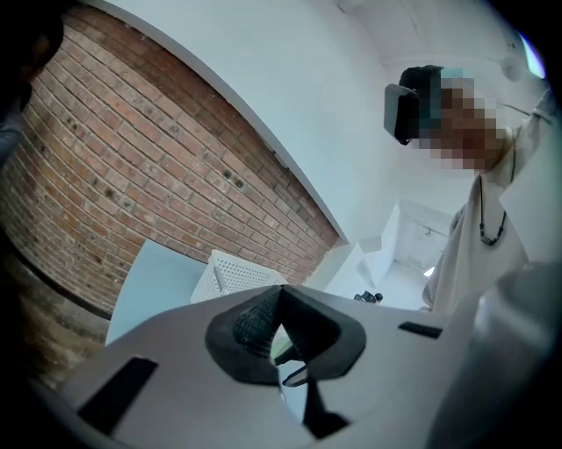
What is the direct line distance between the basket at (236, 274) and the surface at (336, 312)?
approx 0.466 m
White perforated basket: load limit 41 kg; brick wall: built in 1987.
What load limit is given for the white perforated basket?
The white perforated basket's load limit is given as 41 kg.
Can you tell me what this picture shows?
A tilted wide-angle view past a gripper with dark fingers shows a brick wall, a white perforated basket and a person in a light top with a dark device on their head.
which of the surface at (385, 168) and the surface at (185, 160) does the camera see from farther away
The surface at (385, 168), by depth.
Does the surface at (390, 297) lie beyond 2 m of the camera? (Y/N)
Y
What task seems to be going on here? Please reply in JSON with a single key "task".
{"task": "unclear; a person wearing a head-mounted device is near the gripper, possibly operating or demonstrating it"}
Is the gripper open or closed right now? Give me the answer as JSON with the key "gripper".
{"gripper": "closed or nearly closed, with the dark fingertips meeting at the top"}
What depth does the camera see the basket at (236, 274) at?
Maybe 0.460 m.
